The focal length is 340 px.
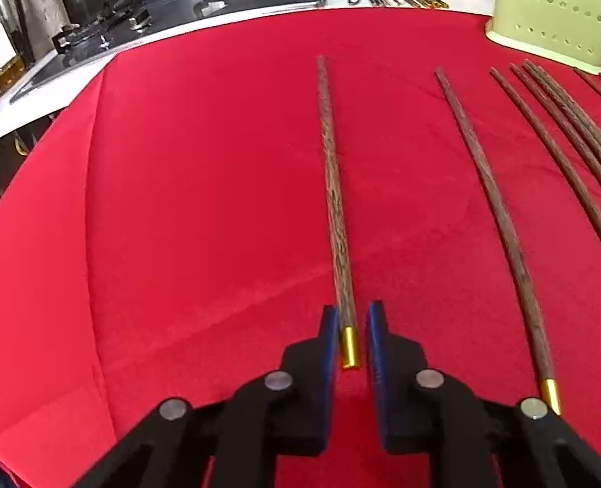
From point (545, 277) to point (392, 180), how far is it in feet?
0.301

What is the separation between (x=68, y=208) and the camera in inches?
8.07

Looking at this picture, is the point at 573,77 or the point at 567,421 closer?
the point at 567,421

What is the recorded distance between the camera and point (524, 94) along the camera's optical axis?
20.2 centimetres

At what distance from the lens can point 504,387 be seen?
10.3 centimetres

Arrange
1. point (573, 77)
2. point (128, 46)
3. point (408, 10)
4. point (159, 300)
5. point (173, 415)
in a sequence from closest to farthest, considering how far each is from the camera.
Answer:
point (173, 415), point (159, 300), point (573, 77), point (408, 10), point (128, 46)

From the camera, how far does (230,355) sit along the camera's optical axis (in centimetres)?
13.1

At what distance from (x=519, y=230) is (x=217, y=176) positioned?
167 millimetres

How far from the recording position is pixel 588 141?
6.39 inches

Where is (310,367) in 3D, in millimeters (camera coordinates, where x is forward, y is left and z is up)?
(85, -2, -32)

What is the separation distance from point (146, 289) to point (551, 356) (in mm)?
186

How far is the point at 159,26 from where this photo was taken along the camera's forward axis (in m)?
0.429

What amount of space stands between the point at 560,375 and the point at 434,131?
154mm

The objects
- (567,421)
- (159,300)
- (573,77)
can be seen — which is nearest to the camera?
(567,421)

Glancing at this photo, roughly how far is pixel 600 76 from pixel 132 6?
909mm

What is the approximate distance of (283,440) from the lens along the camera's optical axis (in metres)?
0.062

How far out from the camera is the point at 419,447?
2.33 inches

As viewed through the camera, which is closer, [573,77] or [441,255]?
[441,255]

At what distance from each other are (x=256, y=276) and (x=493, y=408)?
0.362ft

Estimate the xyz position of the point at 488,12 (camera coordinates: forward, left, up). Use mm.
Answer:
(333, -248, 325)

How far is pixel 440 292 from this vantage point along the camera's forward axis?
131mm

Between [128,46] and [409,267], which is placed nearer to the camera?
[409,267]

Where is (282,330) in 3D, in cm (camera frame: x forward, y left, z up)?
(13.4, 0.8, -3.5)
